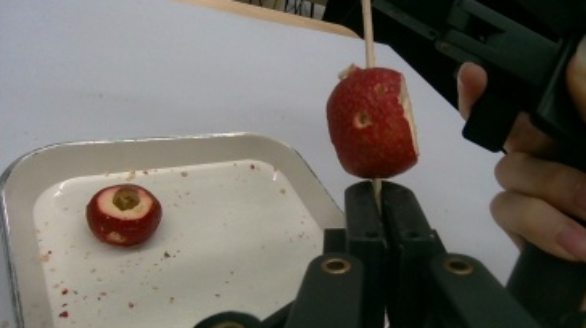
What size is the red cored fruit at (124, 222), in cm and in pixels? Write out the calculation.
True size ≈ 2.8 cm
Opposite edges: (124, 185), (124, 245)
Size in the image = 245 - 185 = 60 px
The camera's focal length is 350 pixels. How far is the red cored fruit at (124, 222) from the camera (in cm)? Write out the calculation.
Distance from the camera = focal length × true size / size in the image = 350 × 2.8 / 60 = 16.3 cm
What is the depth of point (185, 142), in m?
0.204
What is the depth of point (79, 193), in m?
0.169
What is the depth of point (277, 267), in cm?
18.7
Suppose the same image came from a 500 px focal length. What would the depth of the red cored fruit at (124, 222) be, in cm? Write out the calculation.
Distance from the camera = focal length × true size / size in the image = 500 × 2.8 / 60 = 23.3 cm
